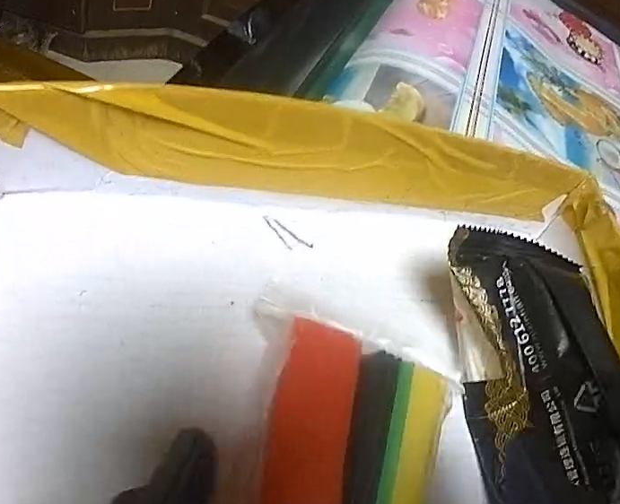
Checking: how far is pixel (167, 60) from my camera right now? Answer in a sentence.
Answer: The depth at pixel (167, 60) is 1419 mm.
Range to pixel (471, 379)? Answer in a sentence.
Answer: From the lens, pixel (471, 379) is about 171 mm away.
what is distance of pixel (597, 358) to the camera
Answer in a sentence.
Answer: From the viewpoint of this photo, pixel (597, 358) is 144 mm away.
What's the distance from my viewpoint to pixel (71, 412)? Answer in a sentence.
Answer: Along the camera's viewing axis, pixel (71, 412) is 131 mm out.
